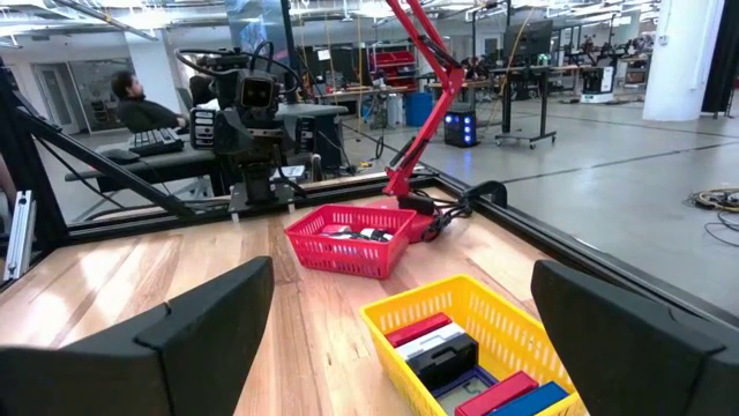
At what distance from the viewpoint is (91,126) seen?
174.06 inches

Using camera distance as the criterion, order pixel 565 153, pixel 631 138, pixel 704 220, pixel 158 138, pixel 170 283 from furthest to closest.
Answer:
1. pixel 631 138
2. pixel 565 153
3. pixel 704 220
4. pixel 158 138
5. pixel 170 283

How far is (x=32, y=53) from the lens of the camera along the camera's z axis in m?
4.044

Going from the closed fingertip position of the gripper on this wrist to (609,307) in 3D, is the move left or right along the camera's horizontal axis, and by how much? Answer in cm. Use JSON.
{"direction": "right", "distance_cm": 3.9}

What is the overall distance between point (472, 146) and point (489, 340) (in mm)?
4928

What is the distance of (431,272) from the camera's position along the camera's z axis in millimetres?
479

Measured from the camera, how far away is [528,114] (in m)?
5.624

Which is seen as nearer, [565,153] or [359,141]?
[565,153]

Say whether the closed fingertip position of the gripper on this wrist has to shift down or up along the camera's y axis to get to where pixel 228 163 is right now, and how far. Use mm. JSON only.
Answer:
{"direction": "up", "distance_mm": 151}

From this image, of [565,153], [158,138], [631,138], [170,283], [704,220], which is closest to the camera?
[170,283]

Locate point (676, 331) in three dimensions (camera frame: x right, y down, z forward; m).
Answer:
(0.053, 0.021, 0.065)

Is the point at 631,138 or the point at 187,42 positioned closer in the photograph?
the point at 187,42

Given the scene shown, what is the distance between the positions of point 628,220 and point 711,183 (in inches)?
47.91

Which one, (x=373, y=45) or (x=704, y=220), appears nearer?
(x=704, y=220)

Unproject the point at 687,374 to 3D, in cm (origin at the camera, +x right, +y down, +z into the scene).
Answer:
(5.2, 2.7, 6.1)

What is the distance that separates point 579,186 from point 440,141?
7.643 feet

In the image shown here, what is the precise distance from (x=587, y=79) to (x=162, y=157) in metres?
6.088

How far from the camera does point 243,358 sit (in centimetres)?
8.8

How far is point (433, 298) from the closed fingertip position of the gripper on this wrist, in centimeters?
24.9

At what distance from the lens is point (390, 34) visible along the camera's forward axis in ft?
15.449

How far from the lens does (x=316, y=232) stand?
55.5cm

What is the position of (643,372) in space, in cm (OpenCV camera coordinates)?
(5.1, 3.0, 6.9)

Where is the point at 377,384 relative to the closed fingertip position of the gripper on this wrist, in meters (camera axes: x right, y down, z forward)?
(-0.005, 0.128, 0.205)

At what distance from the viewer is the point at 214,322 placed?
74mm

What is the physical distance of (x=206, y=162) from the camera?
1.059 meters

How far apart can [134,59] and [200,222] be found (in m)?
4.660

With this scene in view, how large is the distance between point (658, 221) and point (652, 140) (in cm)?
266.2
